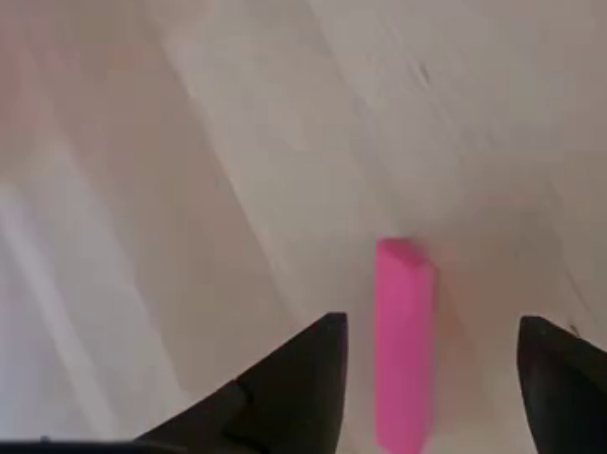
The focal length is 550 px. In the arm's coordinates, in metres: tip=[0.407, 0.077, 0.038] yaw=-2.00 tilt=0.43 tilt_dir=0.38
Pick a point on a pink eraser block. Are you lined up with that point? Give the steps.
Pink eraser block: pixel (403, 268)
Where the gripper would land: (466, 305)
Error right in the image ≈ -0.016 m
Error up in the image ≈ 0.010 m
Image right, in the arm's axes = (cos(yaw), sin(yaw)) = (cos(-2.00), sin(-2.00)) = (-0.416, -0.909)
Image up, in the arm's axes = (-sin(yaw), cos(yaw)) = (0.909, -0.416)
Move = error right * image right + error up * image up = -0.016 * (-0.416, -0.909) + 0.010 * (0.909, -0.416) = (0.016, 0.010) m
Goal = tip + move = (0.407, 0.077) + (0.016, 0.010) = (0.423, 0.087) m
Length of the move = sqrt(0.016^2 + 0.010^2) = 0.019 m
Lined up (within 0.02 m)? 0.019 < 0.02, so yes
